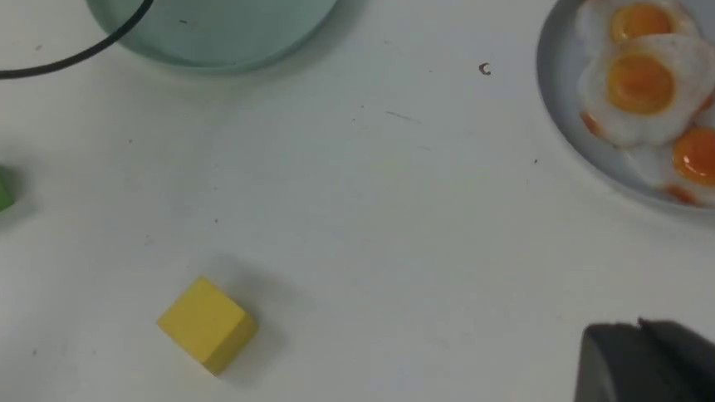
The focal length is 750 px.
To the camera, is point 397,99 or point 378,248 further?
point 397,99

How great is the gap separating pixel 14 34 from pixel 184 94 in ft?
0.445

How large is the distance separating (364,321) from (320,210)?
7.4 cm

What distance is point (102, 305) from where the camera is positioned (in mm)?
437

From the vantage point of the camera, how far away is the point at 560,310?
0.427 metres

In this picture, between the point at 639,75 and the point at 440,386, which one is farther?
the point at 639,75

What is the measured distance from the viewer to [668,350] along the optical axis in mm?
100

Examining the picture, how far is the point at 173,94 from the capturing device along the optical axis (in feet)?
1.625

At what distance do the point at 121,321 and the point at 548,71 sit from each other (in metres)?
0.305

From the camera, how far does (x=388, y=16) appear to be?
51.5 cm

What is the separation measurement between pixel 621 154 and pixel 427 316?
6.13 inches

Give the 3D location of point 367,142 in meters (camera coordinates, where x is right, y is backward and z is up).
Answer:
(0.006, -0.476, 0.037)

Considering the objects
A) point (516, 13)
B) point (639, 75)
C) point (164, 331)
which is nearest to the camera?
point (164, 331)

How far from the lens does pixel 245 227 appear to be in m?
0.454

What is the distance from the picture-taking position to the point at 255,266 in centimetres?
44.4

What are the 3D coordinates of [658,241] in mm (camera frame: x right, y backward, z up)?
(174, -442, -23)

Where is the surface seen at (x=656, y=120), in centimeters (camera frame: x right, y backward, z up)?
(17.8, -45.8, 4.8)

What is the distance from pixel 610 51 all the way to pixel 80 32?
355 millimetres

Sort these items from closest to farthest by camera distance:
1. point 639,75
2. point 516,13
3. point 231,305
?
1. point 231,305
2. point 639,75
3. point 516,13

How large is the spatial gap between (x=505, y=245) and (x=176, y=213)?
199 millimetres

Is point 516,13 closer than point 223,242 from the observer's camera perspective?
No

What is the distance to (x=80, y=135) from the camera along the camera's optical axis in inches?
19.09

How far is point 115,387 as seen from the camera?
41.7 cm
